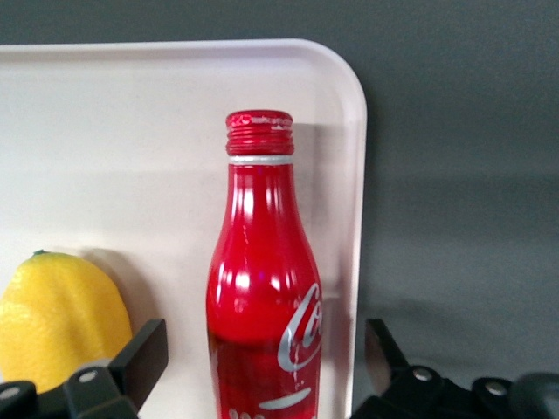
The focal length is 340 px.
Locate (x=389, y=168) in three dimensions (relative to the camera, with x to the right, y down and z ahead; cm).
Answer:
(5.4, -2.1, 17.0)

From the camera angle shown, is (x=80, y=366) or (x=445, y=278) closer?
(x=80, y=366)

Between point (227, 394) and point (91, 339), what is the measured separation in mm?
65

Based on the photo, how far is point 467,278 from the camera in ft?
0.574

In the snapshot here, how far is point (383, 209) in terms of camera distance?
6.84 inches

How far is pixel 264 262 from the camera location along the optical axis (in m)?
0.128

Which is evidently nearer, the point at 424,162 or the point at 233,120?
the point at 233,120

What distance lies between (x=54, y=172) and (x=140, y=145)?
52 mm

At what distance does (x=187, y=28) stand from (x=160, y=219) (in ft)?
0.327

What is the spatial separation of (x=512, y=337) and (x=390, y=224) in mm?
89

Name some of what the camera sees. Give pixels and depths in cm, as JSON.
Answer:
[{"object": "beige tray", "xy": [132, 131], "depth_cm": 17.7}, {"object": "coke bottle", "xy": [263, 289], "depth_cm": 12.7}]

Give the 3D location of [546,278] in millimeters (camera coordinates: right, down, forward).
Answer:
(135, 35, 171)

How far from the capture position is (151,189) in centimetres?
18.0

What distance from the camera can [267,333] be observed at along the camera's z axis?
0.418ft

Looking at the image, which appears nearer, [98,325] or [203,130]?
[98,325]

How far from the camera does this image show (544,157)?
16.3 centimetres

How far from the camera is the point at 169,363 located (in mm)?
194

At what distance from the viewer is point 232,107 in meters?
0.171
